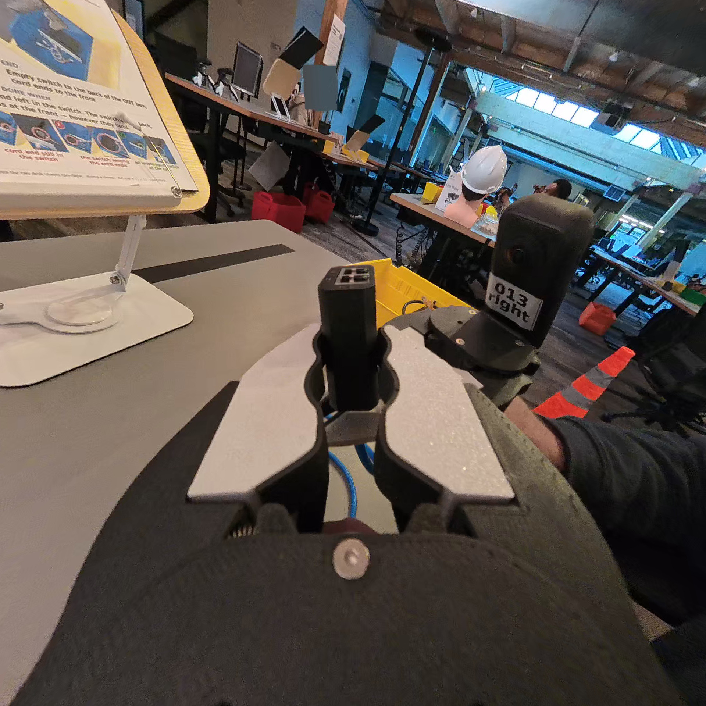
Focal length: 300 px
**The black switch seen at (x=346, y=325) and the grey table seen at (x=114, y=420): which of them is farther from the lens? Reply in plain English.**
As for the black switch seen at (x=346, y=325) and the grey table seen at (x=114, y=420), the farther away is the grey table.

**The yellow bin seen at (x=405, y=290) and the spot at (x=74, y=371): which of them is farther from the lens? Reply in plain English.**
As for the yellow bin seen at (x=405, y=290) and the spot at (x=74, y=371), the farther away is the yellow bin seen at (x=405, y=290).

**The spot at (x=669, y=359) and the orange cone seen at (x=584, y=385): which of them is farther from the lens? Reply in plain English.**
As for the spot at (x=669, y=359) and the orange cone seen at (x=584, y=385), the farther away is the spot at (x=669, y=359).

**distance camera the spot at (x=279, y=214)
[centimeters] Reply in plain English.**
The z-distance from the camera to the spot at (x=279, y=214) is 269.0 centimeters.

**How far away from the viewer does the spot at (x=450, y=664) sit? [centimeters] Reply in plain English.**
The spot at (x=450, y=664) has a depth from the camera of 3.9 centimeters.

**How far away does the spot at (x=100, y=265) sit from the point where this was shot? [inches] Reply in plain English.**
The camera sees the spot at (x=100, y=265) at a depth of 19.1 inches.

